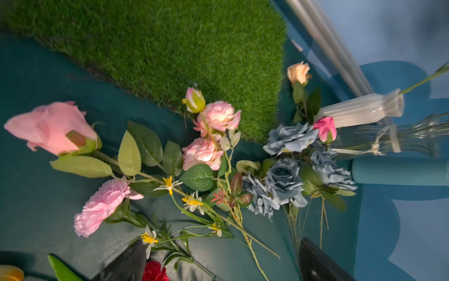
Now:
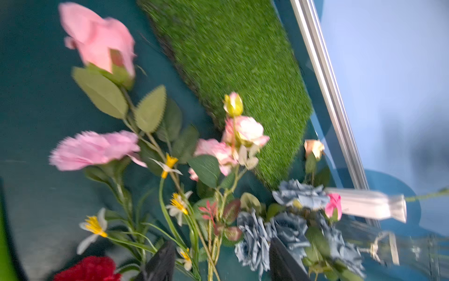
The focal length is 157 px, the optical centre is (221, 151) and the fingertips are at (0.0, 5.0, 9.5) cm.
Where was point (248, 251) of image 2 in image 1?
[255, 206]
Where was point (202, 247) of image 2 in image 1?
[228, 216]
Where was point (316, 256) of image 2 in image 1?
[312, 188]
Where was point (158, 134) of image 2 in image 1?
[146, 162]
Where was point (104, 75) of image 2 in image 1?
[76, 154]
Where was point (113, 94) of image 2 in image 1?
[93, 164]
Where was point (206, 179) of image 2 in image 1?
[201, 186]
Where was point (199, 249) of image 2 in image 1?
[224, 218]
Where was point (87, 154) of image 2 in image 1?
[97, 218]
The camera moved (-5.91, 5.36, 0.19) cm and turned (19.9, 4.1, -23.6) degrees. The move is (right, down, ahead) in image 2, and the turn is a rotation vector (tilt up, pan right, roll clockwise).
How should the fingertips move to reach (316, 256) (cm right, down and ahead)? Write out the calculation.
Match in image 1: (312, 188)
Lens distortion: small
With the camera's turn undone = (312, 188) rotated by (-19.9, -4.1, 23.6) degrees = (277, 289)
Shift in x = 277 - 316 = -39 px
Pixels from centre = 277 - 221 = 56 px
Depth = (focal length * move right - pixels from centre * move ahead) / shift = (157 * (-5.91) - 56 * 0.19) / (-39) = (-927.87 - 10.64) / (-39) = -938.51 / (-39) = 24.1 cm
Right of the camera ~ 14.7 cm
Down from the camera ~ 15.1 cm
Offset = (right, down, depth) - fingertips = (14.7, 15.1, 24.1) - (0.0, 5.0, 9.5) = (14.7, 10.1, 14.6) cm
Between the fingers? no
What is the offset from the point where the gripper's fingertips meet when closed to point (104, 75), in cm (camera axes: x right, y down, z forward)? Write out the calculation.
Match in image 1: (76, 154)
Lens distortion: small, but non-square pixels can throw off triangulation
Depth ~ 14.7 cm
Right of the camera ~ -10.9 cm
Down from the camera ~ -6.7 cm
Offset = (right, down, depth) - fingertips = (-10.9, -6.7, 14.7) - (0.0, 5.0, 9.5) = (-10.9, -11.7, 5.2) cm
Between the fingers? no
